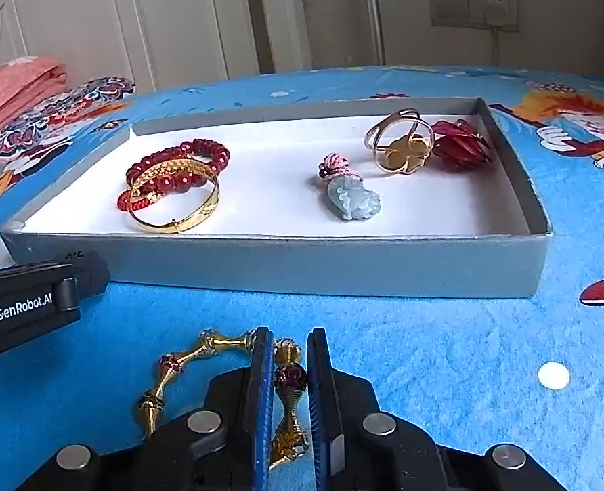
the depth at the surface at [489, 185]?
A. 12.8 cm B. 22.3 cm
B.

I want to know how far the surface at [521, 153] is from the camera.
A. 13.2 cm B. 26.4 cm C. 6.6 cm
B.

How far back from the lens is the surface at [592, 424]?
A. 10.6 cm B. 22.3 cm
A.

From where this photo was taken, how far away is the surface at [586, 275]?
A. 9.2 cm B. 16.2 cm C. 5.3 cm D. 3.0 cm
B.

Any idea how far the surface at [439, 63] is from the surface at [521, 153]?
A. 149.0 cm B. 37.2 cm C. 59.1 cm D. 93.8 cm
C.

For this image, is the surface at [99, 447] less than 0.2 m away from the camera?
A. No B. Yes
B.

